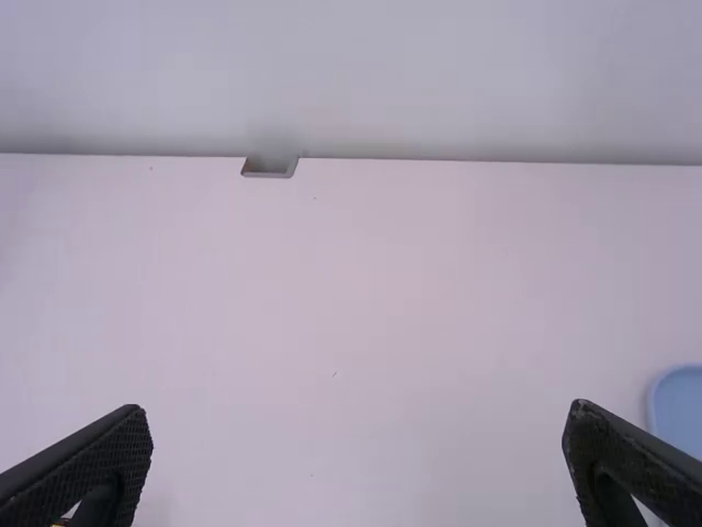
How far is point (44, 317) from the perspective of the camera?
0.426 meters

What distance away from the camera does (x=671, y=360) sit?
308mm

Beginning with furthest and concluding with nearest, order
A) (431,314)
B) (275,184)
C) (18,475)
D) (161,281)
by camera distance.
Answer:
(275,184), (161,281), (431,314), (18,475)

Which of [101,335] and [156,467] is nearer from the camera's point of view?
[156,467]

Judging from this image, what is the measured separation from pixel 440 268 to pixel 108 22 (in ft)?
1.317

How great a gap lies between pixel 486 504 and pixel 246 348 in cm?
21.9

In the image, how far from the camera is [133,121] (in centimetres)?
52.7

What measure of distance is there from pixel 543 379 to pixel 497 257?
11.1 cm

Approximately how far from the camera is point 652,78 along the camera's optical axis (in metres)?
0.357

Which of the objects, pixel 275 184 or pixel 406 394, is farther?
pixel 275 184

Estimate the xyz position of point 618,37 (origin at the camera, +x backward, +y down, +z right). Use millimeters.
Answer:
(-337, -183, 210)

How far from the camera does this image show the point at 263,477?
0.313m

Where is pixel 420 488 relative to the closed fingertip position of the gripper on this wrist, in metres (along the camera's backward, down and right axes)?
(-0.197, 0.115, 0.046)

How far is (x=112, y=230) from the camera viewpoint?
0.477 meters

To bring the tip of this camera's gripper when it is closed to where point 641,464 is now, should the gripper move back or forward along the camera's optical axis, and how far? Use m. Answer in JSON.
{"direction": "back", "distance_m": 0.025}

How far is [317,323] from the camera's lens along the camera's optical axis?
1.224 ft

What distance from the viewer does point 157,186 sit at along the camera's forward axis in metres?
0.504

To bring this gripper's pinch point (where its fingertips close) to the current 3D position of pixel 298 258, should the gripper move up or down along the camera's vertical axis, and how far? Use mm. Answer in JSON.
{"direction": "up", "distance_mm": 45}

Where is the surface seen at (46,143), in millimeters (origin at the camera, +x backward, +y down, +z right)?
(-597, -176, -429)

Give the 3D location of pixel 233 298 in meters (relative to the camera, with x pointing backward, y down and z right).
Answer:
(-0.401, 0.027, -0.111)

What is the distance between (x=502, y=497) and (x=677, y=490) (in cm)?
25.4

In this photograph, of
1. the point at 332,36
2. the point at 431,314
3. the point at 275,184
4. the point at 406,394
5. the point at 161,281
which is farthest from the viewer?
the point at 275,184

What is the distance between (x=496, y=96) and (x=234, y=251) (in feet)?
0.963

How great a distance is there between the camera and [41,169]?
0.559 metres

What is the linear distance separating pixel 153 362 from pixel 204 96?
0.289 meters

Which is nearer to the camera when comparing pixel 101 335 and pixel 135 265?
pixel 101 335

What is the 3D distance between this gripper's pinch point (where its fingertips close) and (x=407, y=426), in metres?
0.238
